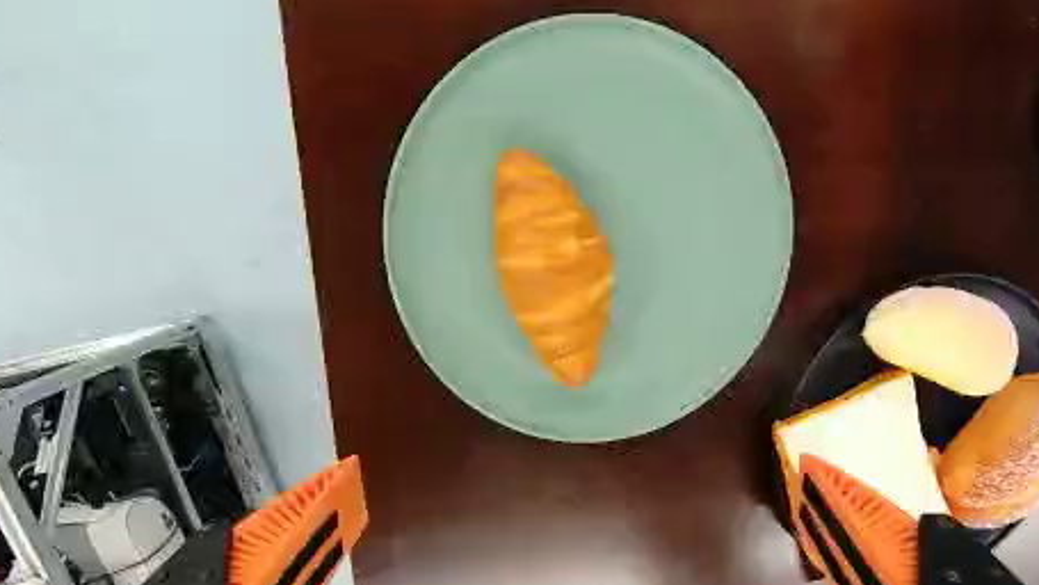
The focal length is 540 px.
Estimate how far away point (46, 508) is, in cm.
54.7
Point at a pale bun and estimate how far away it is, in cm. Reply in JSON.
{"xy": [941, 334], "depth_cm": 34.9}
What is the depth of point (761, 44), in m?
0.339
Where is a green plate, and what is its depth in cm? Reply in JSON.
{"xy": [702, 236], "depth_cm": 34.5}
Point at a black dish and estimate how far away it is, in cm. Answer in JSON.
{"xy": [1037, 334], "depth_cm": 41.8}
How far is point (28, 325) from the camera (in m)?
0.918
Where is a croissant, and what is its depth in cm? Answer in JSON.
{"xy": [553, 268], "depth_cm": 30.2}
